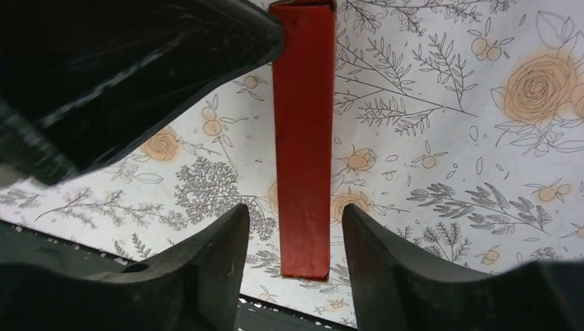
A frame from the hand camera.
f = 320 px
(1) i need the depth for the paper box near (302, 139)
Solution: 131 mm
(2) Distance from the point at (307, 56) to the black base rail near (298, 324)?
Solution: 249 mm
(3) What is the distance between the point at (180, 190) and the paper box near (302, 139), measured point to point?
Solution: 144 mm
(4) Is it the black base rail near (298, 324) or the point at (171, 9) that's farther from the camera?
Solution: the black base rail near (298, 324)
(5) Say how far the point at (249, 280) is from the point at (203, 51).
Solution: 218 mm
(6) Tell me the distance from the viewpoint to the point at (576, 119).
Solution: 197 mm
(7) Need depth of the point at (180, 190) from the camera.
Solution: 240 mm
